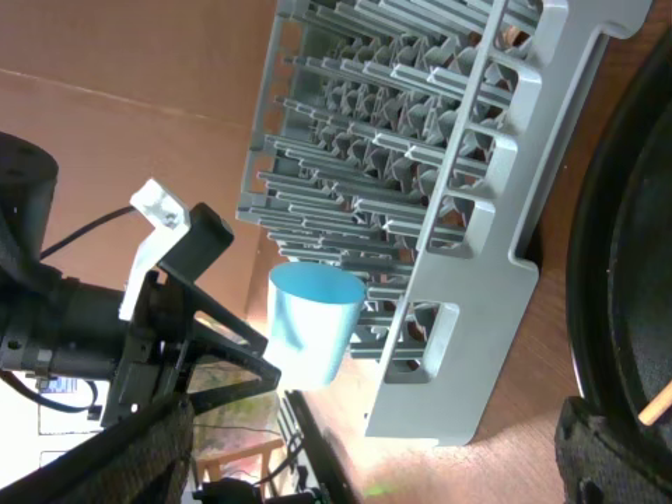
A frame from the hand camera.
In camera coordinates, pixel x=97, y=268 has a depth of 85.9 centimeters.
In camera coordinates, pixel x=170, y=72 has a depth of 78.2 centimeters.
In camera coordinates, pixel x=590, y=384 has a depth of 25.1 centimeters.
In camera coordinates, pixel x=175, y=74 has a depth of 78.5 centimeters.
